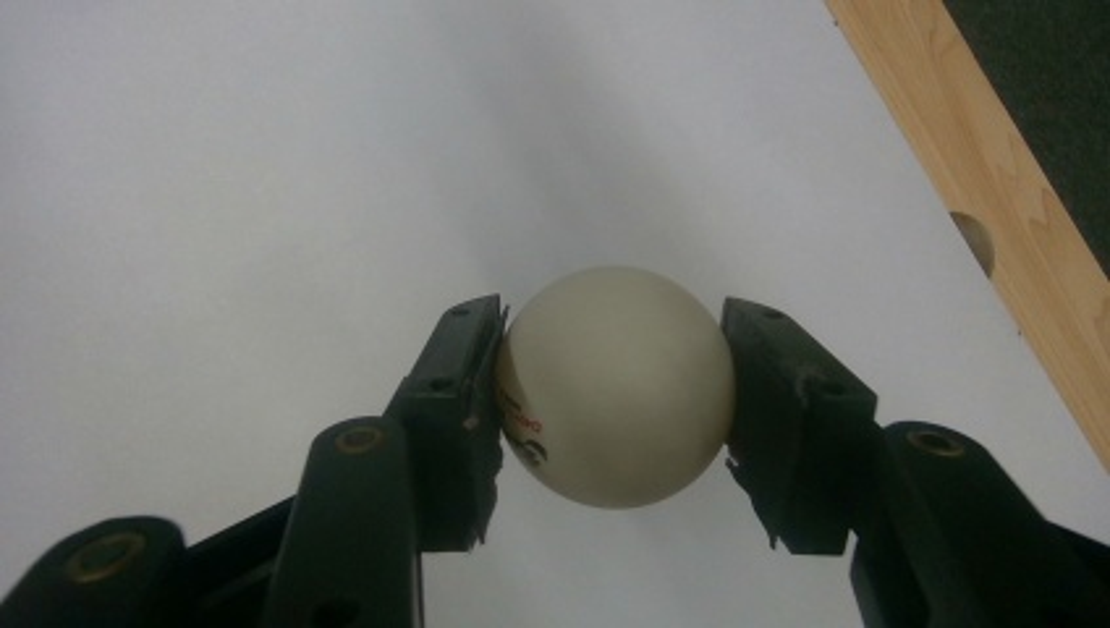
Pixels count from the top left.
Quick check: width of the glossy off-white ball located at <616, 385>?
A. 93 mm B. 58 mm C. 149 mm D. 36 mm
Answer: D
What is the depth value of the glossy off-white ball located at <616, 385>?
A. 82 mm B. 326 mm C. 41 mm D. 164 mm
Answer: A
